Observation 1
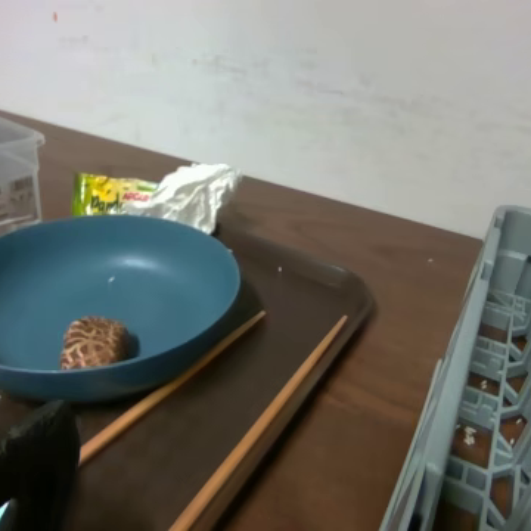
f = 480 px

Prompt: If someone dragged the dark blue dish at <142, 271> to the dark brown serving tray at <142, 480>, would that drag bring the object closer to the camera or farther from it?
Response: Closer

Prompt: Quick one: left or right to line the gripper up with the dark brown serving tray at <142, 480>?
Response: Left

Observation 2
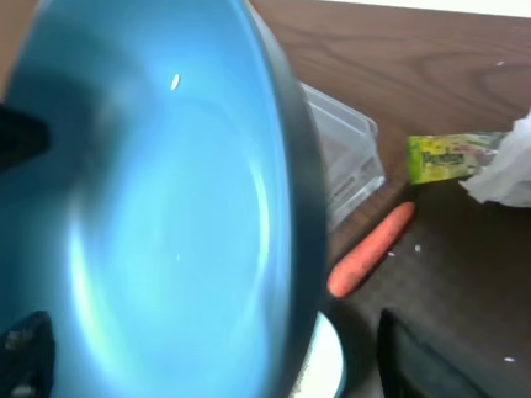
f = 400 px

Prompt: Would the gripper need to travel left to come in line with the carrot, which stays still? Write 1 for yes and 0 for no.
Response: 0

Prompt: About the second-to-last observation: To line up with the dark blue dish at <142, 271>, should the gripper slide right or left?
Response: Left

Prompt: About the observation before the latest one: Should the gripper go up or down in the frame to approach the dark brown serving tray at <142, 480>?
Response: Down

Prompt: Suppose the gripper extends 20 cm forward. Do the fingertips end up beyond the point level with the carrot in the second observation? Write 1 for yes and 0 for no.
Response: 0

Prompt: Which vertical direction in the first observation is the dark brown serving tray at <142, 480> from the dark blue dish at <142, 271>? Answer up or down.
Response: Down

